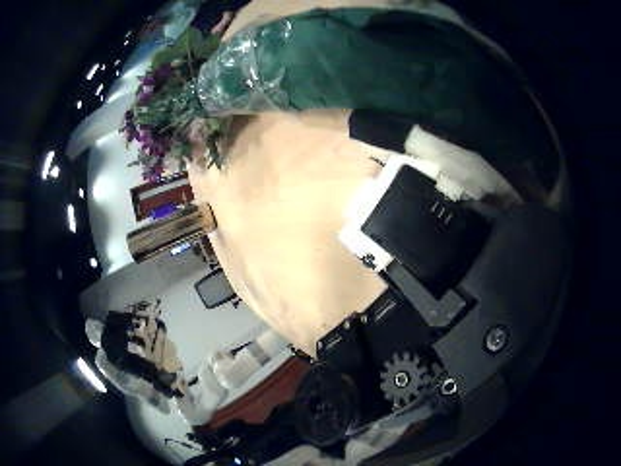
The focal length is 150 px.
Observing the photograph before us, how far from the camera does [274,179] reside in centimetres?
14.1

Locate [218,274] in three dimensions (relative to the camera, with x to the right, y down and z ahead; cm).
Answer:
(-126.1, 64.8, 184.3)

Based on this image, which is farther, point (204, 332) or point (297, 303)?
point (204, 332)

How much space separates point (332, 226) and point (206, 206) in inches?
16.92

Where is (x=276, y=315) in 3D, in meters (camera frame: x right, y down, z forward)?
(-0.076, 0.217, 0.332)

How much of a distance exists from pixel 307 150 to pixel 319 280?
0.125 m

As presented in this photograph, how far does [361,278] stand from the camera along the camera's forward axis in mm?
112

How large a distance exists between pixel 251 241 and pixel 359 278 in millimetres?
196

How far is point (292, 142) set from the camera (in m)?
0.109

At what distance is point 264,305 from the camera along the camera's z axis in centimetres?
37.1

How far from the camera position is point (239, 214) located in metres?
0.242

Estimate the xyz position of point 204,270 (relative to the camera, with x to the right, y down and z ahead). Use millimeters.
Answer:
(-1751, 714, 2148)

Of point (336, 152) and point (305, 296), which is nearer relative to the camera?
point (336, 152)

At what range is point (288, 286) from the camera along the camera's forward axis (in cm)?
21.2

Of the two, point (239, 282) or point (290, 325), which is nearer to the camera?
point (290, 325)

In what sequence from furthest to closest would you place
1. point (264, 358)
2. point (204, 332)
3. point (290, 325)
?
point (204, 332) → point (264, 358) → point (290, 325)

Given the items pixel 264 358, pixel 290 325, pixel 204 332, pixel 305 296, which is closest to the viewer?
pixel 305 296

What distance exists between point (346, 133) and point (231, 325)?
2.421m

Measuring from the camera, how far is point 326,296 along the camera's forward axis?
0.153 m

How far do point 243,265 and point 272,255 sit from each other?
189mm

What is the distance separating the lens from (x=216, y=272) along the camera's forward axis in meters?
1.841

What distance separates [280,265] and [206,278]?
7.128 feet

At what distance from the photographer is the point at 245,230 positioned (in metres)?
0.247
